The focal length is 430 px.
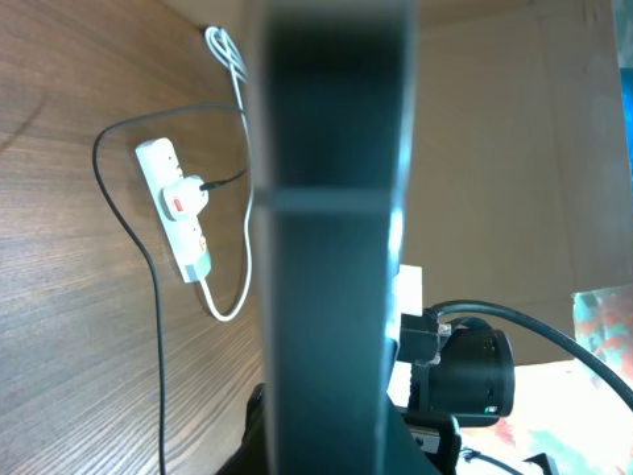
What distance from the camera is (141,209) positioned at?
554 millimetres

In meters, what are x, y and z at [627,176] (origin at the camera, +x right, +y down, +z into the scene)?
(0.640, -0.126, 0.843)

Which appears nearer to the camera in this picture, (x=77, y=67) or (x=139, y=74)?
(x=77, y=67)

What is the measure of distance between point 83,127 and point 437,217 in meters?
0.69

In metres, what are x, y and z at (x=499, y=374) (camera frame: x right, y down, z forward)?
(0.109, 0.081, 0.249)

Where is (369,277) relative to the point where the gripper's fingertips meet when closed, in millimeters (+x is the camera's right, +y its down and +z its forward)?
(3, -29, -40)

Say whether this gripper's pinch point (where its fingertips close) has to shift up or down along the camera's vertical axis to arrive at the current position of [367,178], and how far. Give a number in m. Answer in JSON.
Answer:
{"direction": "up", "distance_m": 0.041}

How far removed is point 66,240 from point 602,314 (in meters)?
2.53

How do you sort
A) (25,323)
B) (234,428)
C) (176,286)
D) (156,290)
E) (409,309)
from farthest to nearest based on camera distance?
(176,286) → (156,290) → (25,323) → (409,309) → (234,428)

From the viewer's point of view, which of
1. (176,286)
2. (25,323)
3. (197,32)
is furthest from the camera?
(197,32)

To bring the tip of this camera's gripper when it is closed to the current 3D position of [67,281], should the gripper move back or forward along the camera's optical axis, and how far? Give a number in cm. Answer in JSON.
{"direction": "forward", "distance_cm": 33.5}

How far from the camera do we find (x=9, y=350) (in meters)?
0.36

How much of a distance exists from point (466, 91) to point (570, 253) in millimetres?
415

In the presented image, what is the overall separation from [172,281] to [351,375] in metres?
0.58

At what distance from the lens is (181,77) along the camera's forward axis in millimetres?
691

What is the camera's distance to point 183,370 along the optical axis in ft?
1.96

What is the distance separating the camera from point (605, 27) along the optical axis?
32.06 inches

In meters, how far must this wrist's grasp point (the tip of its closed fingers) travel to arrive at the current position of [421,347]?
0.09

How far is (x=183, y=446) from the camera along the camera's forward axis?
57.3 centimetres

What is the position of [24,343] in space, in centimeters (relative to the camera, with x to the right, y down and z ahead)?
(-25.1, 9.1, 37.7)

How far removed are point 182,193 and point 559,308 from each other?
0.82 metres

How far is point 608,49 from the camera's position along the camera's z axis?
0.82m

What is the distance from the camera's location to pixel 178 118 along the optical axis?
66.6cm

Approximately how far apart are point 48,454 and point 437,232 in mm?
774

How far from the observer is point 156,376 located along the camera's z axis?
0.54 m

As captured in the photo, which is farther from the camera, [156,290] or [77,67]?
[156,290]
